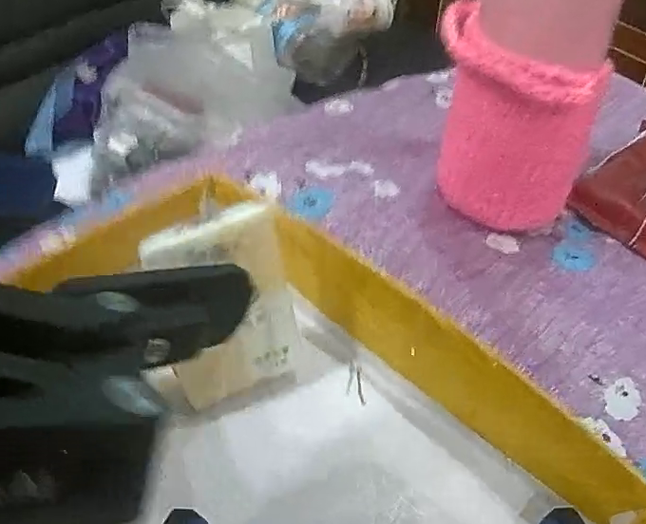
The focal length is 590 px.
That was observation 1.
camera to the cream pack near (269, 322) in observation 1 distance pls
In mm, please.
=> 203
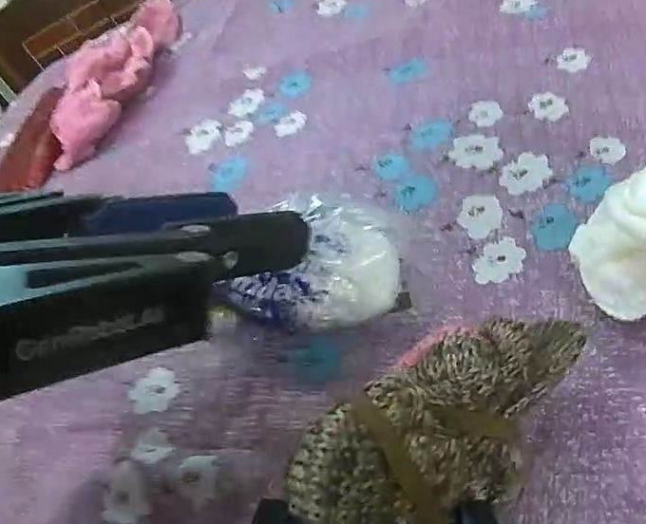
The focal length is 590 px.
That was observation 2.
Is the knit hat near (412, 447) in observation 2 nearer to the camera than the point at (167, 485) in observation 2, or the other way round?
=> knit hat near (412, 447) in observation 2
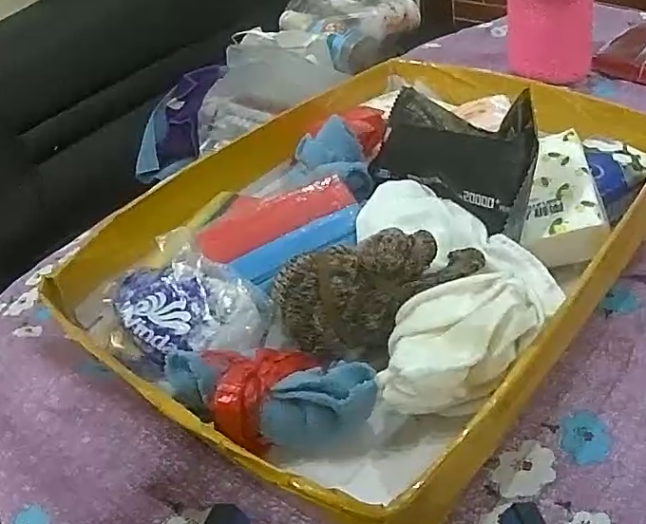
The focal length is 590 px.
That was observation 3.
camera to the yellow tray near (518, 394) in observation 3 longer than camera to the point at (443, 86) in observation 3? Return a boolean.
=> False
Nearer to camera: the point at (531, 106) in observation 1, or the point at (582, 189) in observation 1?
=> point at (531, 106) in observation 1
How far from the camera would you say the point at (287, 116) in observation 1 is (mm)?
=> 379
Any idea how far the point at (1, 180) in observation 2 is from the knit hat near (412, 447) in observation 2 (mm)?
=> 446
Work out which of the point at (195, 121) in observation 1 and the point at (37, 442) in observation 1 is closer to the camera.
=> point at (37, 442) in observation 1
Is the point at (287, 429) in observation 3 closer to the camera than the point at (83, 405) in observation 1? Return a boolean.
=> False
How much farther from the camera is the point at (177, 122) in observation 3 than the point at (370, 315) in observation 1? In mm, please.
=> 895
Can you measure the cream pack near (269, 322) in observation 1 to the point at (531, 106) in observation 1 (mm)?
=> 153
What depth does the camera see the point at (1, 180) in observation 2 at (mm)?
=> 438
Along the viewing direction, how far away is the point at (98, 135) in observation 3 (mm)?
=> 1073
